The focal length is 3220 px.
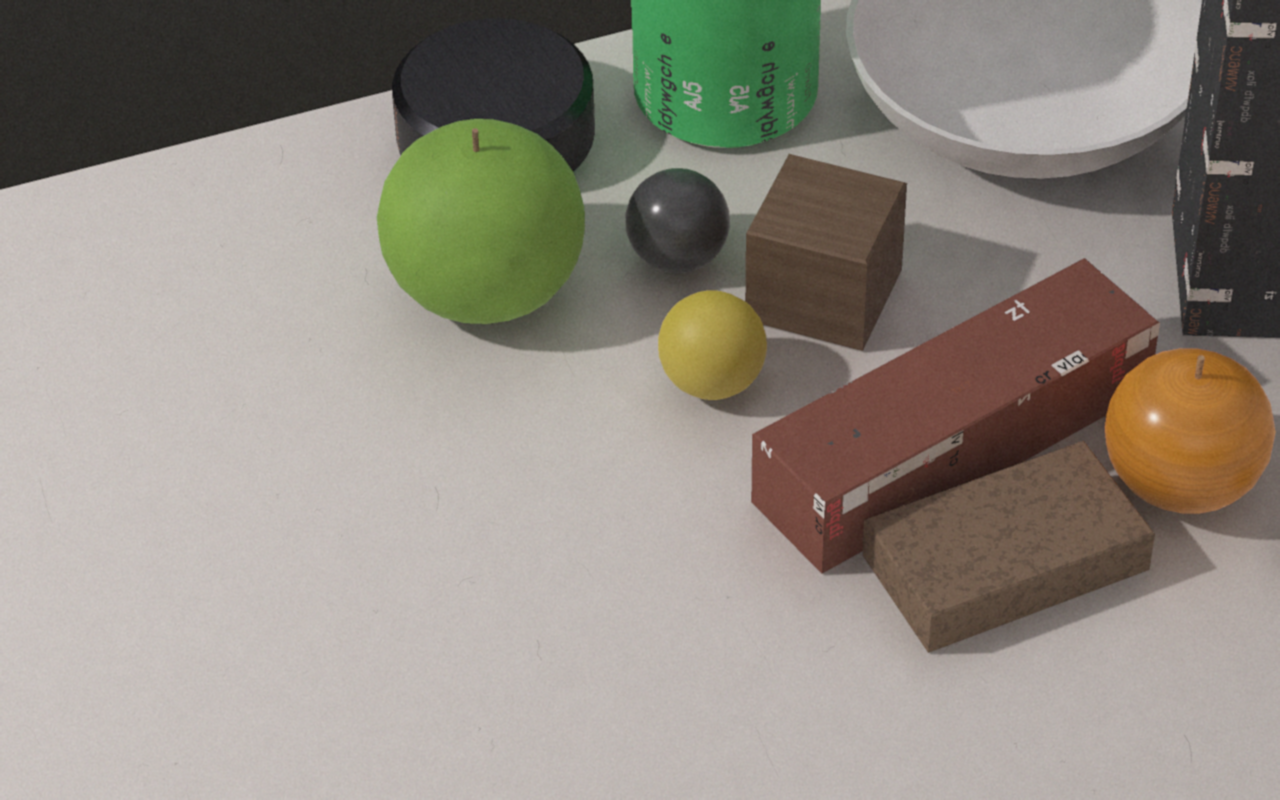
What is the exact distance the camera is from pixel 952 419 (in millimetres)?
1208

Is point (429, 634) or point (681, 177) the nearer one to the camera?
point (429, 634)

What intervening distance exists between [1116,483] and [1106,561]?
56 millimetres

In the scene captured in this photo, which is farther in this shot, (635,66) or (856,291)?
(635,66)

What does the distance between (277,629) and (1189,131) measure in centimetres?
41.3

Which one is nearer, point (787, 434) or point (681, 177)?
point (787, 434)

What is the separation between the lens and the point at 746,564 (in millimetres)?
1212

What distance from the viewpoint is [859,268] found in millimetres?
1256

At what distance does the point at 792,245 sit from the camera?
1261 mm

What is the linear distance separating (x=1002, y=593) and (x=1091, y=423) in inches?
4.43

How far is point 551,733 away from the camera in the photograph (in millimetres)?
1158

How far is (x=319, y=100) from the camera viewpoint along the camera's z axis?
186.9cm

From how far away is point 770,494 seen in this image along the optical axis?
1.215 meters

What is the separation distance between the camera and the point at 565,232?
4.155 feet

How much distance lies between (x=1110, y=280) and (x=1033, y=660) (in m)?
0.168

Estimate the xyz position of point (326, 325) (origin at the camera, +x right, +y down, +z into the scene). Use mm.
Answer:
(-127, -30, 1304)

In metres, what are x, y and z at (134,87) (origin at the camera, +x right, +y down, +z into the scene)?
(-0.284, -0.176, 1.813)

